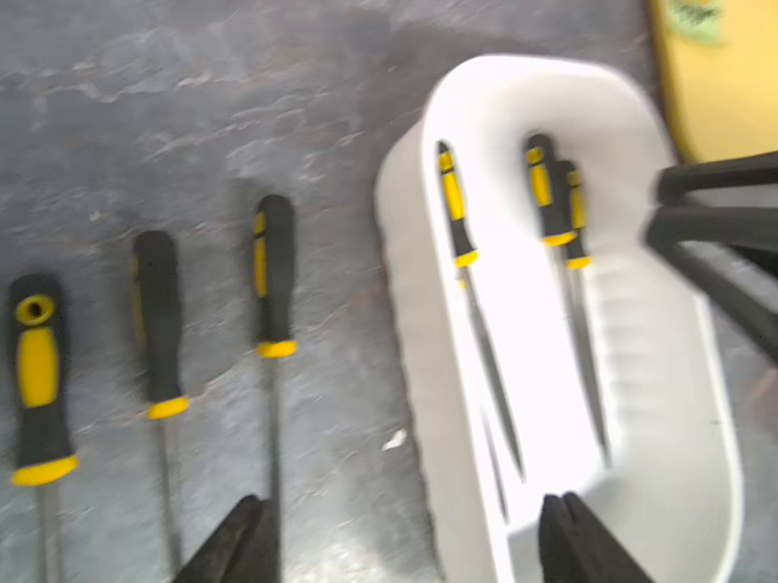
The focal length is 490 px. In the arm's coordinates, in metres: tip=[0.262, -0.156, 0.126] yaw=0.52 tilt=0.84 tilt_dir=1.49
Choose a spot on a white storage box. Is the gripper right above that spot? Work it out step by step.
White storage box: at (664, 498)
Spot straight below the gripper: (248, 427)
Gap right in the image ~ 0.216 m
Gap up in the image ~ -0.048 m
Image right, in the arm's axes = (cos(yaw), sin(yaw)) = (cos(0.52), sin(0.52)) = (0.868, 0.497)
Image up, in the arm's axes = (-sin(yaw), cos(yaw)) = (-0.497, 0.868)
Move = gap right * image right + gap up * image up = 0.216 * (0.868, 0.497) + (-0.048) * (-0.497, 0.868) = (0.211, 0.066) m
Goal = tip + move = (0.262, -0.156) + (0.211, 0.066) = (0.473, -0.090) m
Distance to move = sqrt(0.211**2 + 0.066**2) = 0.221 m
Lined up (within 0.02 m)? 0.221 >= 0.02, so no
